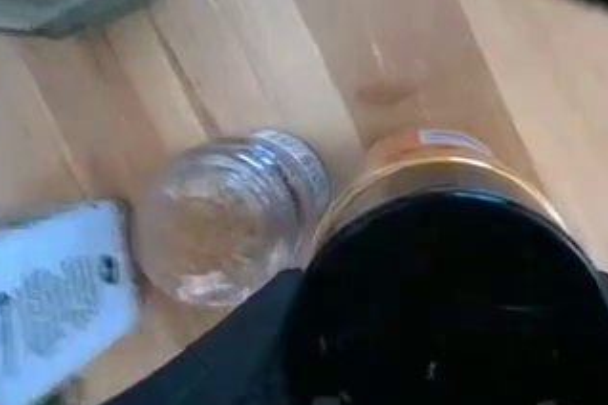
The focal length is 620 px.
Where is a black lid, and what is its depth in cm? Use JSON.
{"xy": [448, 348], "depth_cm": 8.0}
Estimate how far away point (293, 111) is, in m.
0.190
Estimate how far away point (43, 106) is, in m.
0.197
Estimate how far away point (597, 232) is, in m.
0.187
